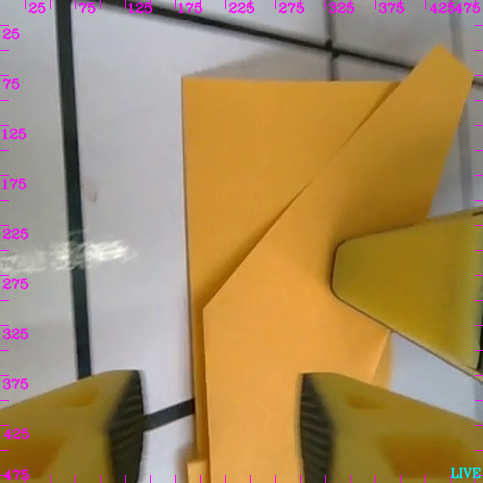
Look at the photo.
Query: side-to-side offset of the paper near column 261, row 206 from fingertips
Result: 11 mm to the right
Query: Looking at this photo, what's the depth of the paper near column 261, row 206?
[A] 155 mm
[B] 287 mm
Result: A
